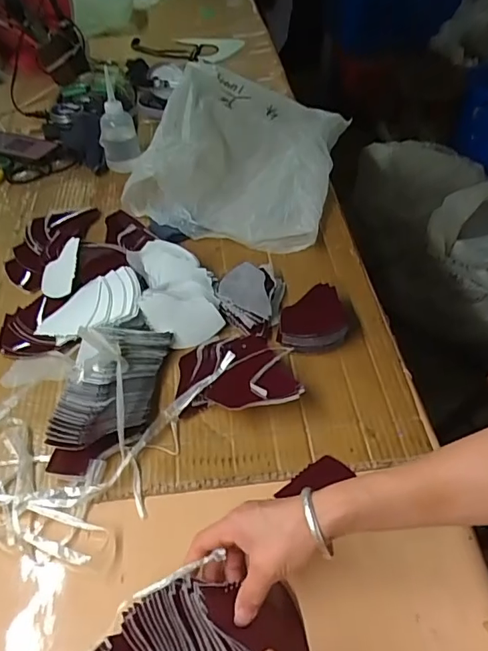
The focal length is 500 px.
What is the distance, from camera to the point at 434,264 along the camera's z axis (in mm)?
1575

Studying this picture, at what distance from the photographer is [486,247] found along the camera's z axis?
1558 millimetres

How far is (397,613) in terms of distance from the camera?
0.443m

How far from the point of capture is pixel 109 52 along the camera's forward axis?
144.0 centimetres

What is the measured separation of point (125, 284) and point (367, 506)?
413 mm

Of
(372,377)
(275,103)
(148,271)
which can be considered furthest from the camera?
(275,103)

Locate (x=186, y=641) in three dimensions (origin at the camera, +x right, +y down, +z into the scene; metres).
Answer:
(-0.047, 0.260, 0.407)

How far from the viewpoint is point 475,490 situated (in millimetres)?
387

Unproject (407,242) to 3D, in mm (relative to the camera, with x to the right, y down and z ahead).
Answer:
(562, -286, 1706)

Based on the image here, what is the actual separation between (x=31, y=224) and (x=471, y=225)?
1436mm

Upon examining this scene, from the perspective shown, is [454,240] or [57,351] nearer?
[57,351]

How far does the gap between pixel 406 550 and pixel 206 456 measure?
0.727 feet

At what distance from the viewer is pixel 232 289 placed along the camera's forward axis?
0.667 m

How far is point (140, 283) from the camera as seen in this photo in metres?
0.676

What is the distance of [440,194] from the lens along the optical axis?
1.806 metres

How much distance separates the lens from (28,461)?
53.7 centimetres

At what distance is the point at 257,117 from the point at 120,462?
76.1 centimetres

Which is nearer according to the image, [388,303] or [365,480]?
[365,480]

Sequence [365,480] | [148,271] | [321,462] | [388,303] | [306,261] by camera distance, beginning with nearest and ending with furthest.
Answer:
[365,480]
[321,462]
[148,271]
[306,261]
[388,303]

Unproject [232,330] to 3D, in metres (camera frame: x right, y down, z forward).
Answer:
(-0.014, 0.007, 0.650)

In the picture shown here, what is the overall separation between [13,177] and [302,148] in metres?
0.536

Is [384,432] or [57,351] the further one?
[57,351]

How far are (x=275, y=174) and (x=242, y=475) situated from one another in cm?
56.6
